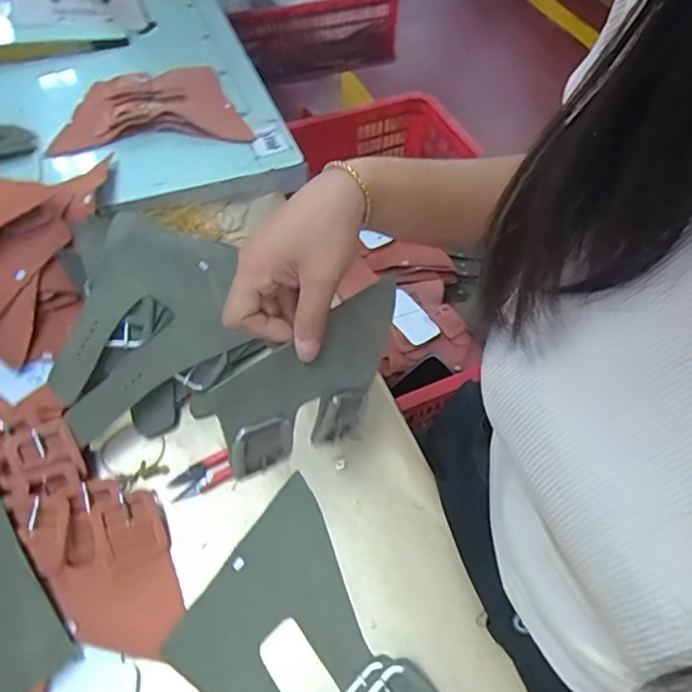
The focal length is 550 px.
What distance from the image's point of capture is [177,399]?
0.474 meters

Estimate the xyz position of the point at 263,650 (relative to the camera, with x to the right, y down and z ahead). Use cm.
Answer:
(-5.8, 21.4, 38.7)

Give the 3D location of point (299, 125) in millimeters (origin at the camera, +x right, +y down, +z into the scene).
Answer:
(-84, -396, 989)

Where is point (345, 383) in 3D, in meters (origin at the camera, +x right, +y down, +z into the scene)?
(0.000, 0.027, 0.397)

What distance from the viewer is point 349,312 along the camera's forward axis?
0.382m

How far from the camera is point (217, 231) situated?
23.54 inches

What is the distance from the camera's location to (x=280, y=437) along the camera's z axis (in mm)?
370

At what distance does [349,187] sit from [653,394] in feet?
0.701

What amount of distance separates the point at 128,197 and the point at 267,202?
0.148 metres

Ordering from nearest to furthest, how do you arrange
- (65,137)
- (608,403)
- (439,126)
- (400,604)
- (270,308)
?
(608,403), (270,308), (400,604), (65,137), (439,126)

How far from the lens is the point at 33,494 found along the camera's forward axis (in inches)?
15.56

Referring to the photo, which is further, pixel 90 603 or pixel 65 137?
pixel 65 137

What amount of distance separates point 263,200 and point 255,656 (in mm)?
454

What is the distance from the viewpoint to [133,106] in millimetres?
649

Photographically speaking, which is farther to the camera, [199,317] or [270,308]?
[199,317]

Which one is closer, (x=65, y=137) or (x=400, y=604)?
(x=400, y=604)

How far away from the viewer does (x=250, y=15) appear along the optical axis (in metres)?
1.183

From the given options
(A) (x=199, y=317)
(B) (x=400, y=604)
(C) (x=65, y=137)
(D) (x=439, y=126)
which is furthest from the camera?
(D) (x=439, y=126)

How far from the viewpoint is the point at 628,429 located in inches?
8.37

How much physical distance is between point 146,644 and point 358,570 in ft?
0.514

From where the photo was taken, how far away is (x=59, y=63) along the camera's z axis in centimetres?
74.6

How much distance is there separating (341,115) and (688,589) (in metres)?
0.983

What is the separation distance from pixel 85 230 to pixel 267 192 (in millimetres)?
205
